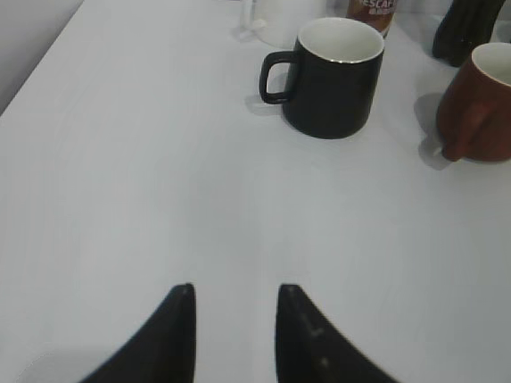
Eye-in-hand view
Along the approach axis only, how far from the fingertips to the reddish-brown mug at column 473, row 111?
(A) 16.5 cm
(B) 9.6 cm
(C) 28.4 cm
C
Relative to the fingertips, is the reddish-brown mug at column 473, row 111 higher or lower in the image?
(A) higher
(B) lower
A
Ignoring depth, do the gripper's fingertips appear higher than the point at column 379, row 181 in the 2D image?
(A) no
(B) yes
A
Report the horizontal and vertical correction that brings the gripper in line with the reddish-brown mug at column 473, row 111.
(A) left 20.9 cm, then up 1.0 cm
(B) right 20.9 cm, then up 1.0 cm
B
